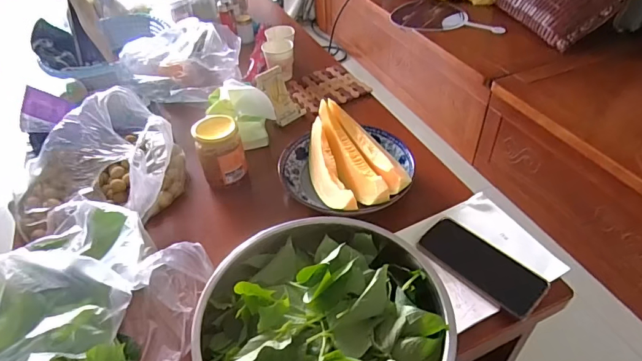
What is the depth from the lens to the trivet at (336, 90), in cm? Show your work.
Edges: (286, 85), (372, 90)
Real size across the line of sight ≈ 19.6 cm
Size in pixels = √((372 - 286)² + (90 - 85)²) = 86 px
Focal length ≈ 420 px
Depth = focal length · real size / size in pixels = 420 · 19.6 / 86 = 95.7 cm
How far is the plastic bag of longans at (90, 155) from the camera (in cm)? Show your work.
Edges: (26, 167), (184, 167)
Real size across the line of sight ≈ 26.1 cm
Size in pixels = 184 - 26 = 158 px
Depth = focal length · real size / size in pixels = 420 · 26.1 / 158 = 69.4 cm
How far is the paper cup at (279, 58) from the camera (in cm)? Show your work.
Edges: (284, 38), (284, 81)
Real size across the line of sight ≈ 10.2 cm
Size in pixels = 81 - 38 = 43 px
Depth = focal length · real size / size in pixels = 420 · 10.2 / 43 = 99.6 cm
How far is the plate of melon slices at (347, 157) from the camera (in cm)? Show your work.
Edges: (292, 142), (395, 201)
Real size across the line of sight ≈ 19.9 cm
Size in pixels = √((395 - 292)² + (201 - 142)²) = 119 px
Depth = focal length · real size / size in pixels = 420 · 19.9 / 119 = 70.2 cm
